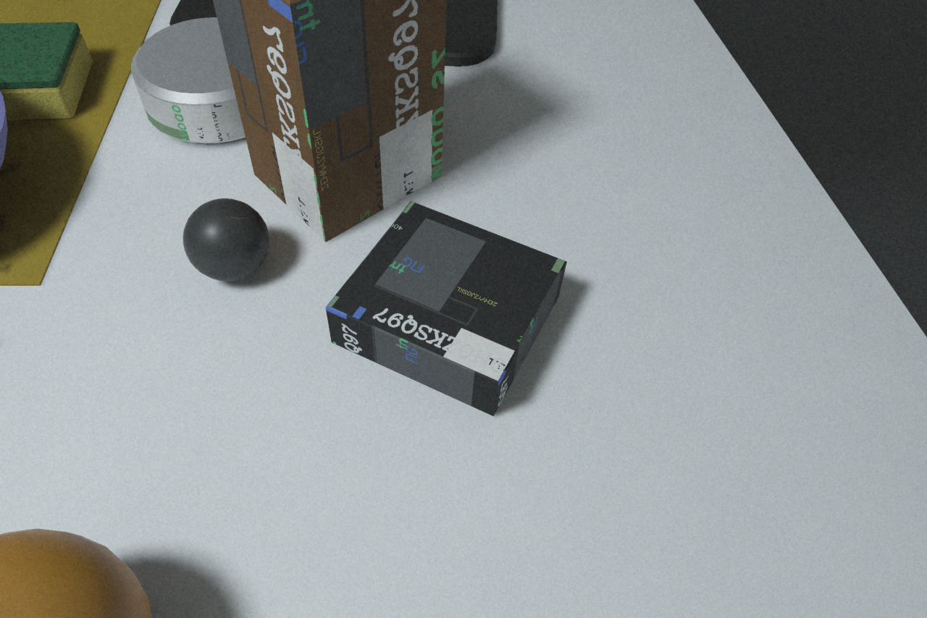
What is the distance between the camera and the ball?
The camera sees the ball at a depth of 331 mm.
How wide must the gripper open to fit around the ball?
Measured across, the ball comes to 38 mm.
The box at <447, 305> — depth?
The distance between the lens and the box at <447, 305> is 321 mm.
